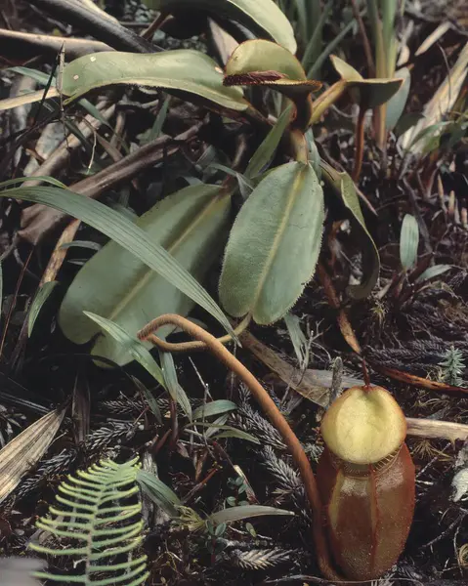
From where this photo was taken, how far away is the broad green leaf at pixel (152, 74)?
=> 89.3 centimetres.
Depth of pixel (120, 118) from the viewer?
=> 114.8 centimetres.
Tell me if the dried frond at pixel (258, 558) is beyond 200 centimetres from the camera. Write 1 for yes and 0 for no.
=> 0
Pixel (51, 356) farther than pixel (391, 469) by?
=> 17.7 centimetres.
